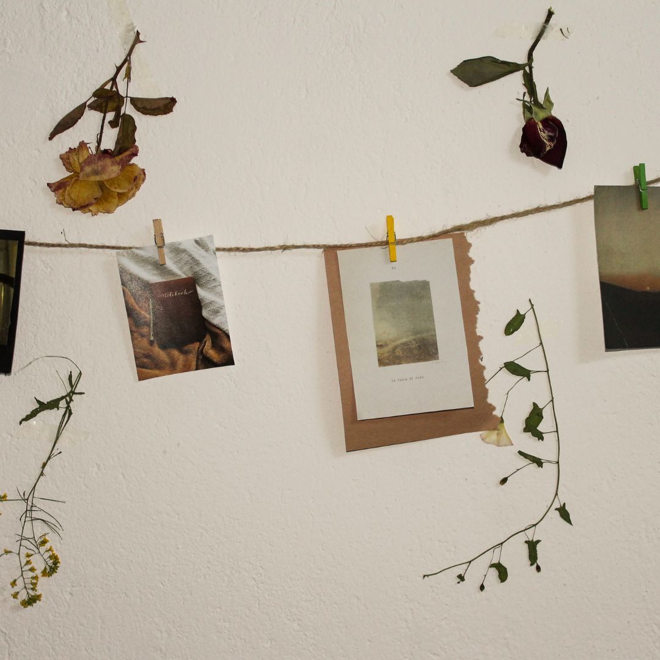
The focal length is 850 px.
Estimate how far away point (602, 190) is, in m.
0.675
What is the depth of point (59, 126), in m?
0.669
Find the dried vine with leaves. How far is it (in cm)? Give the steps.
Location: (531, 459)
Opposite edges: (503, 582), (531, 302)
Size in the image = √((531 - 503)² + (582 - 302)²) = 281 px
Physical size ≈ 22.1 cm
Depth = focal length · physical size / size in the image = 850 · 22.1 / 281 = 66.9 cm
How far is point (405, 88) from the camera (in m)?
0.678
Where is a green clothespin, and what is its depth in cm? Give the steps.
Location: (641, 183)
Opposite edges: (640, 163), (645, 208)
Size in the image = √((645 - 640)² + (208 - 163)²) = 45 px
Physical size ≈ 3.6 cm
Depth = focal length · physical size / size in the image = 850 · 3.6 / 45 = 68.0 cm
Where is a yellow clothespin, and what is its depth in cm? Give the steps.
Location: (391, 238)
Opposite edges: (389, 215), (393, 261)
Size in the image = √((393 - 389)² + (261 - 215)²) = 46 px
Physical size ≈ 3.6 cm
Depth = focal length · physical size / size in the image = 850 · 3.6 / 46 = 66.5 cm
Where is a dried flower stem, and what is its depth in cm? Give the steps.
Location: (556, 461)
Opposite edges: (481, 583), (533, 306)
Size in the image = √((533 - 481)² + (583 - 306)²) = 282 px
Physical size ≈ 22.3 cm
Depth = focal length · physical size / size in the image = 850 · 22.3 / 282 = 67.2 cm
